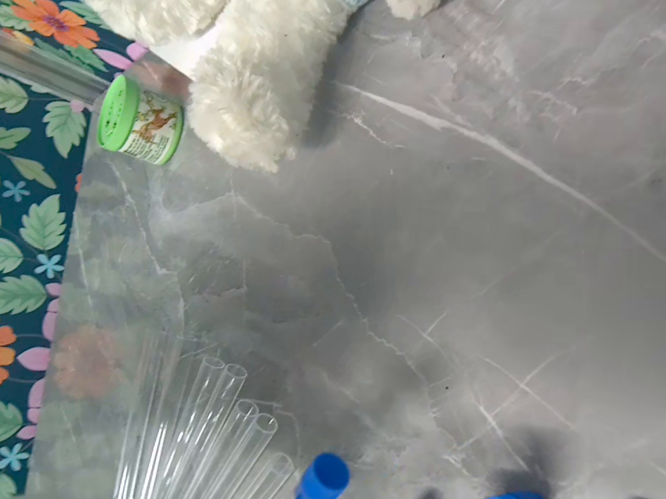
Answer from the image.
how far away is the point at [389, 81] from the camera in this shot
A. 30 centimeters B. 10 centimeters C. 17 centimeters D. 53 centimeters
A.

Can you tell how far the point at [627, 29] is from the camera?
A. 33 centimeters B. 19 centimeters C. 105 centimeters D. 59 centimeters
B.

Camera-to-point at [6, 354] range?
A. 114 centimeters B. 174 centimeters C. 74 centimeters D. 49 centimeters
C.

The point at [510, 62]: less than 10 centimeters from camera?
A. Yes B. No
B.

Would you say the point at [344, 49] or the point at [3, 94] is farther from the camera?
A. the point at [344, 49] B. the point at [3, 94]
B.

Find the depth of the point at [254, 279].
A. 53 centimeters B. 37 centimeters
B.

